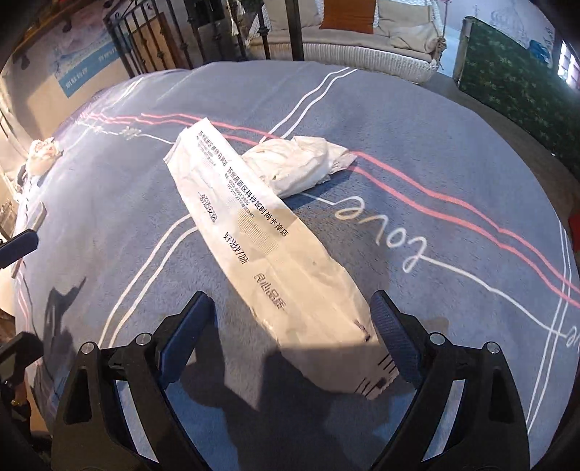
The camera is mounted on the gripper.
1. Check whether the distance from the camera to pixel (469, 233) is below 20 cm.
yes
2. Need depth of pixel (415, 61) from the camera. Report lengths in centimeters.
68.6 cm
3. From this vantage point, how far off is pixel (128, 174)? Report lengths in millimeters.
185 mm
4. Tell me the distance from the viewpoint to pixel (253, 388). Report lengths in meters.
0.094 m
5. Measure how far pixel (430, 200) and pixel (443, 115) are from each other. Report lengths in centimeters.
13.5 cm
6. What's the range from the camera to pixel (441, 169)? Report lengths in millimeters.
140 mm
